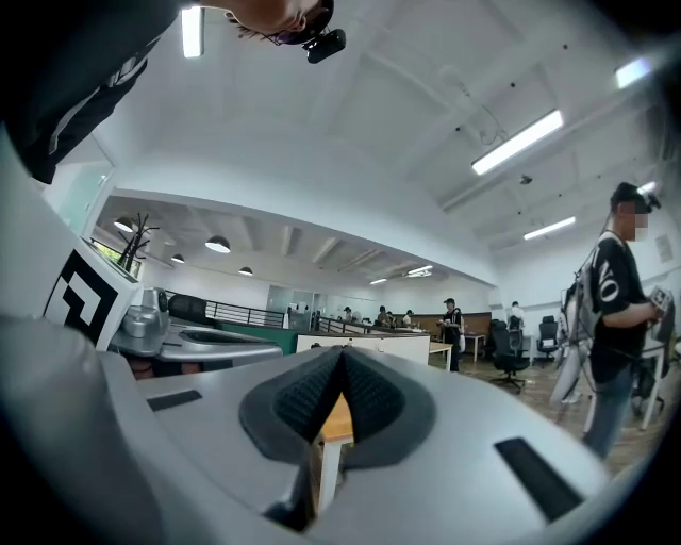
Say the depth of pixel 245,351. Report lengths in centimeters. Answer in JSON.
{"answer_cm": 10.1}
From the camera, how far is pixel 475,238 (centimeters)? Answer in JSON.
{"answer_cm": 327.2}
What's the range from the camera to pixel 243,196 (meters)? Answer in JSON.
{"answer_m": 1.445}
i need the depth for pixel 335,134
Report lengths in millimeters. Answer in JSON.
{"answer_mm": 1975}
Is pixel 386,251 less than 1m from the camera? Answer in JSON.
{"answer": false}
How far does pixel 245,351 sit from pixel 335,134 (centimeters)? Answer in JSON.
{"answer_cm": 279.1}
